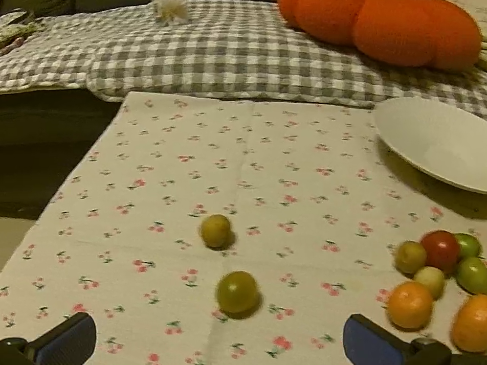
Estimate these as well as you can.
Starting at the green round fruit near (473, 277) in the picture, which direction, left or right, leads horizontally to the yellow-green fruit near (214, 231)?
Left
In a top-bottom mirrored copy of this photo, which side shows the green round fruit near (473, 277), left or right?
Right
